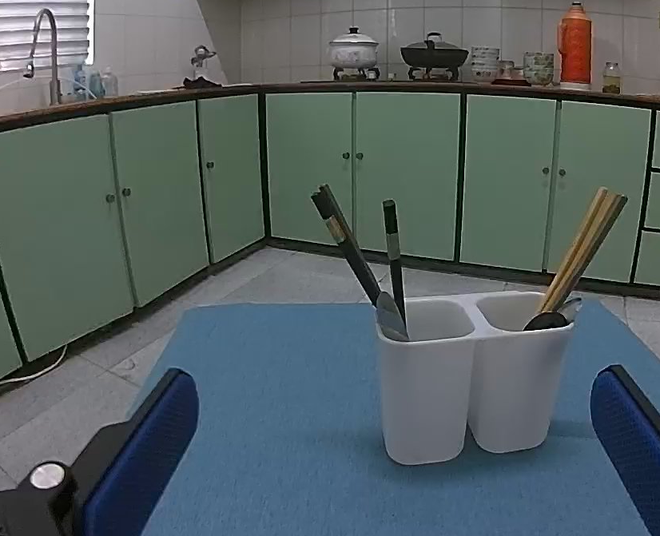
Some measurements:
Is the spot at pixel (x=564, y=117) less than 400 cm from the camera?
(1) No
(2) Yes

(2) Yes

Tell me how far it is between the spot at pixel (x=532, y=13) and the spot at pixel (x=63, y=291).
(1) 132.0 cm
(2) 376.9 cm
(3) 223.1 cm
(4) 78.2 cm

(3) 223.1 cm

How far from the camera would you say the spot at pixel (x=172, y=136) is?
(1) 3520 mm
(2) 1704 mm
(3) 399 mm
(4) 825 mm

(2) 1704 mm

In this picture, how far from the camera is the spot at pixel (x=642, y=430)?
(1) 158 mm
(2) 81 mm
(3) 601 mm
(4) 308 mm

(2) 81 mm

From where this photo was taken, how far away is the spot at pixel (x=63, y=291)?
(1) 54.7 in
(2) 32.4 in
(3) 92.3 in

(1) 54.7 in

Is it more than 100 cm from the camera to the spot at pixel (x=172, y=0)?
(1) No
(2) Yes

(2) Yes

